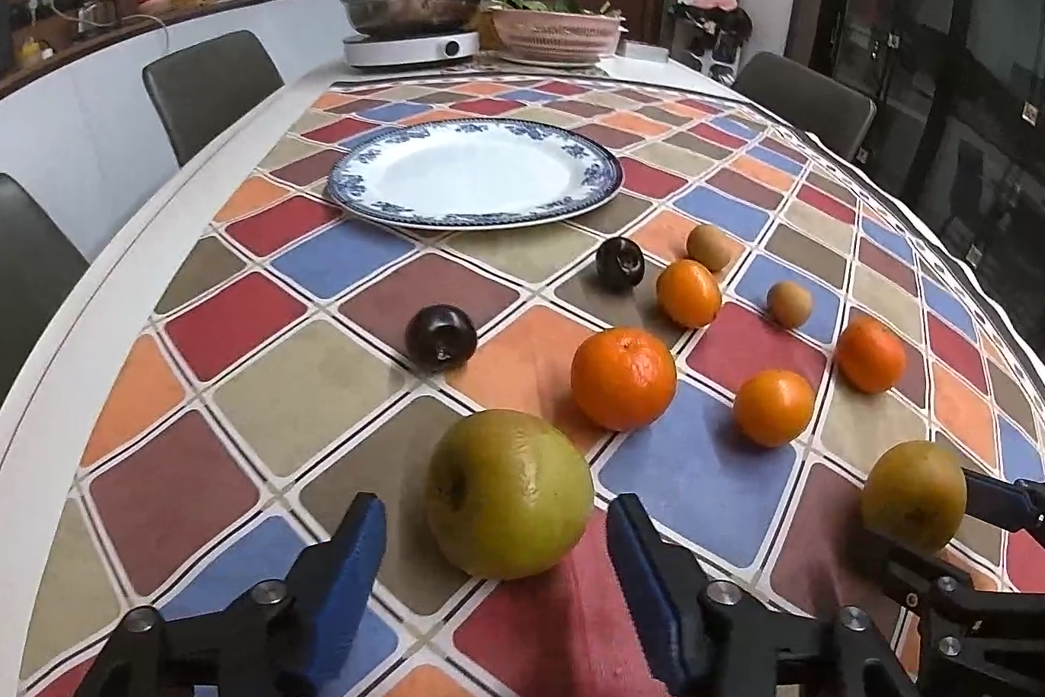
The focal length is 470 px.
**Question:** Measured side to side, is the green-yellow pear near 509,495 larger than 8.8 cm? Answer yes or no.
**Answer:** no

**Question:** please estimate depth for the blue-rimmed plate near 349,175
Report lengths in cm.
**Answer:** ~30.7 cm

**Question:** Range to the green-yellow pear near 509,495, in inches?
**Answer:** ~4.4 in

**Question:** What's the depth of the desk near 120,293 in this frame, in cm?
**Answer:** ~23.9 cm

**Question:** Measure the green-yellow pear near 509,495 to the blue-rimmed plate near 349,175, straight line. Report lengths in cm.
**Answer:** ~28.7 cm

